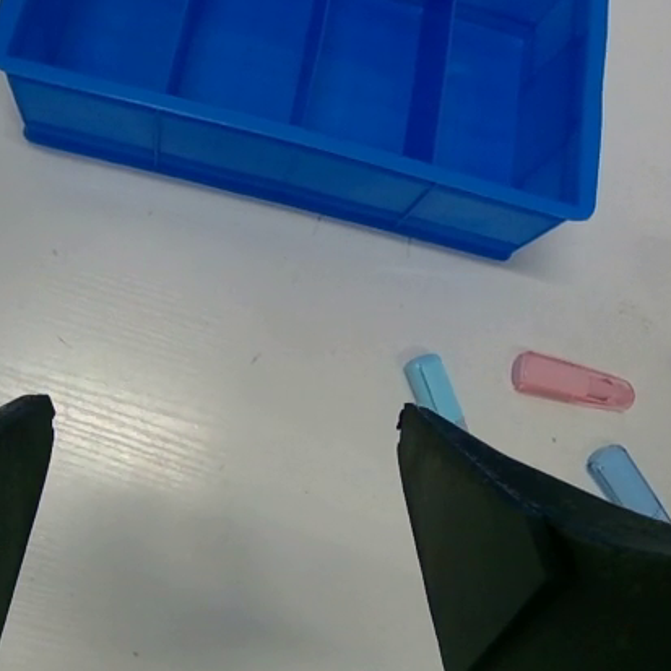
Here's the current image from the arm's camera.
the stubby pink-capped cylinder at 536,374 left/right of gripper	right
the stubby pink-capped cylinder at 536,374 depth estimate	416 millimeters
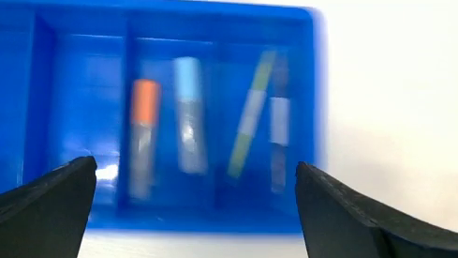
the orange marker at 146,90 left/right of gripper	left
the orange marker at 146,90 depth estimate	367 millimeters
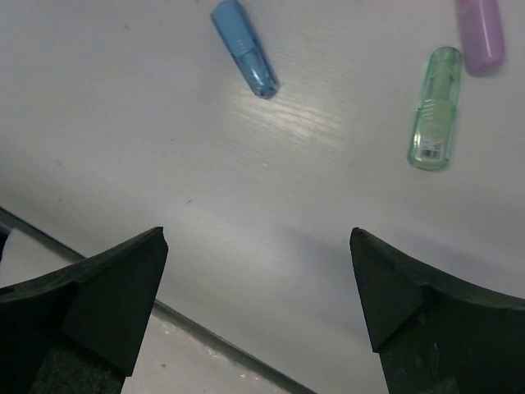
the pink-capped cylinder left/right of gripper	right
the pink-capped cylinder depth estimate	207 millimeters
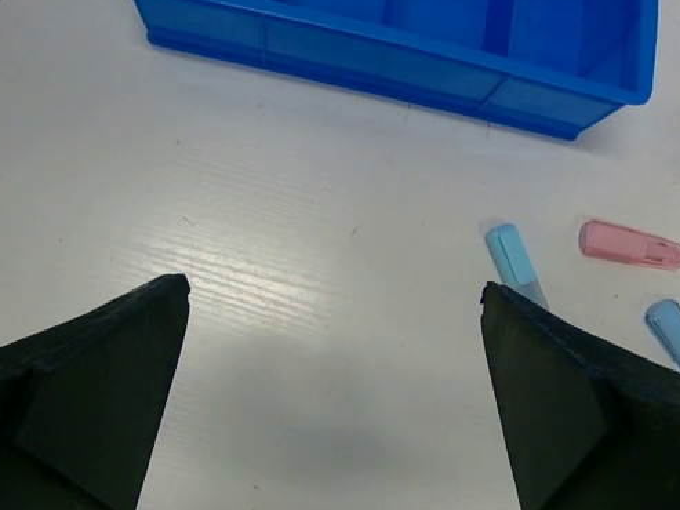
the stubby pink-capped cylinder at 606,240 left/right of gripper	right
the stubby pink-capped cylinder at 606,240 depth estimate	406 millimeters
